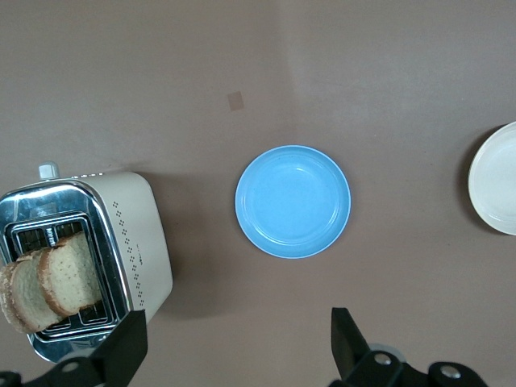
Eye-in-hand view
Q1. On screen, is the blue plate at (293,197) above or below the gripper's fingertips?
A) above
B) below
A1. A)

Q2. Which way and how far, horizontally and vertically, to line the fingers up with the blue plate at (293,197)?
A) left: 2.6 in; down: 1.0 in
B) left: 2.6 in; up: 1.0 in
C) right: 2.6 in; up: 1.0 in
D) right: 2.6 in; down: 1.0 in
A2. C)

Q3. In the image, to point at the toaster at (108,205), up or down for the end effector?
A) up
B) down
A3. A)

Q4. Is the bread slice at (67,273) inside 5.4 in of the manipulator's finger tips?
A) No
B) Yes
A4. A)

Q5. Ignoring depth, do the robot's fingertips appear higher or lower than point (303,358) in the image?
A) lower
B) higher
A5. B)

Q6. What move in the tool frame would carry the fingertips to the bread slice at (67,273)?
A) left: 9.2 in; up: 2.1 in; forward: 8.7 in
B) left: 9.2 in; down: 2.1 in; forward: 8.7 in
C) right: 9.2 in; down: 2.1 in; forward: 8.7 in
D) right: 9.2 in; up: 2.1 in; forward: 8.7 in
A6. B)

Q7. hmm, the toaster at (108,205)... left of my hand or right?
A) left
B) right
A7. A)

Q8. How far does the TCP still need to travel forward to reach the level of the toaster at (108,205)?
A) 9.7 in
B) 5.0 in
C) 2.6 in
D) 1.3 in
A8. A)

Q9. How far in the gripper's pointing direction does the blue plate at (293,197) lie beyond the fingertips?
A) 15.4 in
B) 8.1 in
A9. A)

